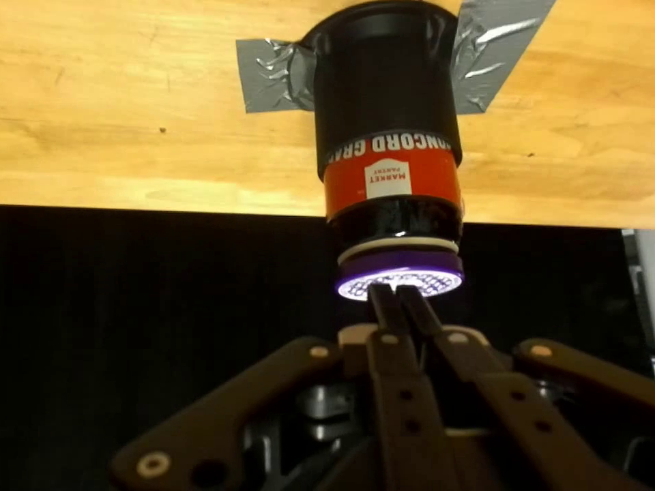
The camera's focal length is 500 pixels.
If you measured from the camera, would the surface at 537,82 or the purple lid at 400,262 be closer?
the purple lid at 400,262
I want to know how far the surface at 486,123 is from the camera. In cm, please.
37.7 centimeters
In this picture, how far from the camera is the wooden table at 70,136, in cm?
35.2 centimeters
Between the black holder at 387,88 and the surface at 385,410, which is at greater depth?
the black holder at 387,88
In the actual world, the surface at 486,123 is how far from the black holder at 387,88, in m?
0.151 meters
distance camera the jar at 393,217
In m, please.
0.234 meters
